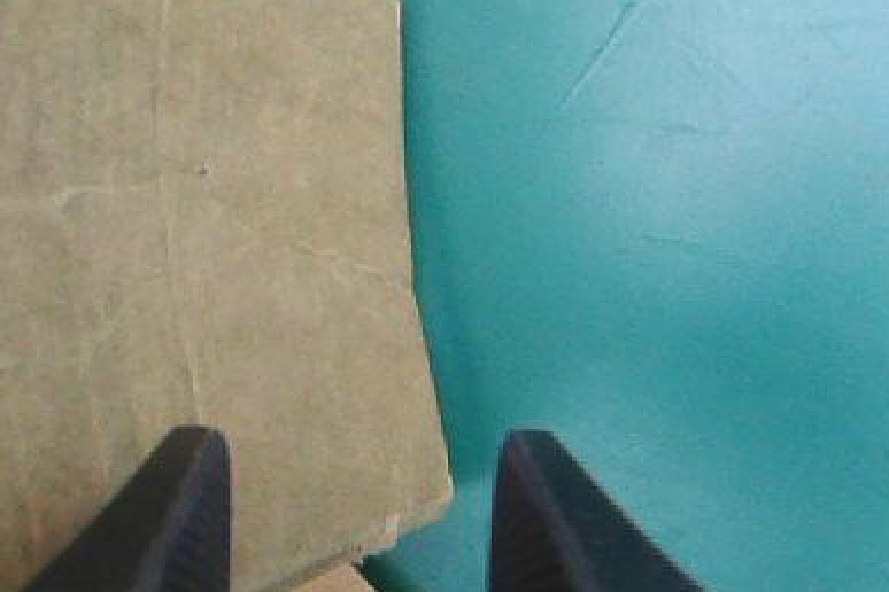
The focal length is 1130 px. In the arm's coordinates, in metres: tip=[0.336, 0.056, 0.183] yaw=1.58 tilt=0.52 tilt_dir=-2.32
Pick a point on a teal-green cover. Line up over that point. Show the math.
Teal-green cover: at (761, 60)
Going straight down, the gripper lands at: (563, 371)
Error right in the picture ≈ 0.036 m
Error up in the picture ≈ 0.061 m
Picture right, in the arm's axes = (cos(yaw), sin(yaw)) = (cos(1.58), sin(1.58)) = (-0.009, 1.000)
Picture up, in the arm's axes = (-sin(yaw), cos(yaw)) = (-1.000, -0.009)
Move = error right · picture right + error up · picture up = 0.036 · (-0.009, 1.000) + 0.061 · (-1.000, -0.009) = (-0.061, 0.035) m
Goal = tip + move = (0.336, 0.056) + (-0.061, 0.035) = (0.275, 0.091) m
Length of the move = √((-0.061)² + 0.035²) = 0.070 m
Already lined up (within 0.02 m)? 0.070 ≥ 0.02, so no
